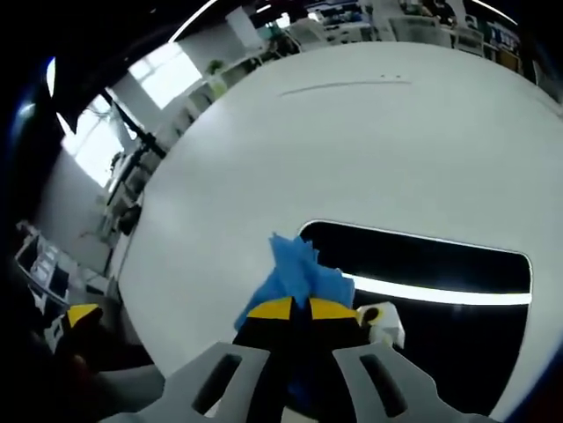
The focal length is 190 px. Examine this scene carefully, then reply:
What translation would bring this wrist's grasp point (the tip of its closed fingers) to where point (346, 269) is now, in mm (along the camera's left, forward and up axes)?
(-30, 4, 15)

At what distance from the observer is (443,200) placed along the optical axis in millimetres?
124

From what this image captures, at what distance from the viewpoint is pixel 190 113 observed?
140.61 inches

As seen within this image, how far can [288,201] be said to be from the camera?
0.633 feet

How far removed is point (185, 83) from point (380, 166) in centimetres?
512.2

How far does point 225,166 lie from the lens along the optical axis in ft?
0.939

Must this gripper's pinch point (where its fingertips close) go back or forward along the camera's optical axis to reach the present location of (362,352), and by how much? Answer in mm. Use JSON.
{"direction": "back", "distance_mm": 73}

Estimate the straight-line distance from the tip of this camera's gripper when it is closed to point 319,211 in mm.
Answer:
76

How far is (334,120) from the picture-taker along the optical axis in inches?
9.38

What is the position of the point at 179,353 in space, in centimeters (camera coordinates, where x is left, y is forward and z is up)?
(13.3, 14.5, -16.4)

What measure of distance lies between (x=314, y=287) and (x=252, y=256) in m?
0.082

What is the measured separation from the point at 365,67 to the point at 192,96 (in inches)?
178.61

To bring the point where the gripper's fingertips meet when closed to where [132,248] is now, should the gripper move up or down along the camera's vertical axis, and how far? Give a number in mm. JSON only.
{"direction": "down", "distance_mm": 24}

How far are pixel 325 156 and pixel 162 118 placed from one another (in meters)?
4.808

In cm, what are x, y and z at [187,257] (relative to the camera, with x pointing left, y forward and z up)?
(13.7, 21.5, -5.5)

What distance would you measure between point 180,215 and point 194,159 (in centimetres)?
16.8

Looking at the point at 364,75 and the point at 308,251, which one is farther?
the point at 364,75

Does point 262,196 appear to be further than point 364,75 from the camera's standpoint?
No

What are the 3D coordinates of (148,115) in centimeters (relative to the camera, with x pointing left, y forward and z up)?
(331.2, 286.7, 233.8)

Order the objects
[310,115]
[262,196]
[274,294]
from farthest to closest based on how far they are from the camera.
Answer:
1. [310,115]
2. [262,196]
3. [274,294]

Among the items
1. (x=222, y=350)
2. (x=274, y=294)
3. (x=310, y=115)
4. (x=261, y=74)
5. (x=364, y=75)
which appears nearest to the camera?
(x=222, y=350)

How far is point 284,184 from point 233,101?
498 mm

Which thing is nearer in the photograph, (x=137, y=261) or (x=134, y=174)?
(x=137, y=261)

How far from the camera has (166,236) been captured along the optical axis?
265 millimetres

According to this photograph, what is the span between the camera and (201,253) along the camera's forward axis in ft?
0.683

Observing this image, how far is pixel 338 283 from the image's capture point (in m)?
0.112

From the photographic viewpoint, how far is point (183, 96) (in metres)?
3.267
